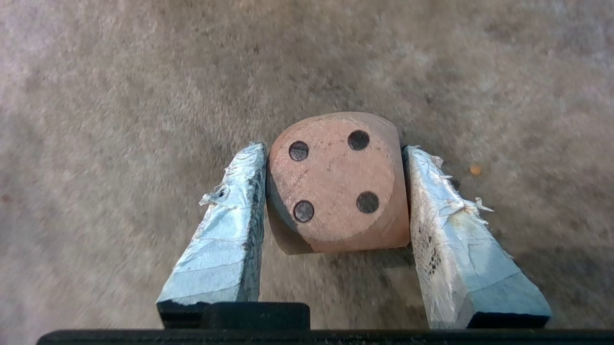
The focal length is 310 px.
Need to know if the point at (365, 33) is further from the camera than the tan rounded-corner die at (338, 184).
yep
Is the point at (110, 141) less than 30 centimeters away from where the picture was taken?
yep
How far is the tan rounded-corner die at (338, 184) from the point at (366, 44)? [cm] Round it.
7 centimeters
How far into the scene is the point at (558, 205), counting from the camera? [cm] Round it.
12 centimeters
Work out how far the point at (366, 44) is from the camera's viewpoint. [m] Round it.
0.14 meters
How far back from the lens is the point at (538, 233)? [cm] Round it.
12 centimeters
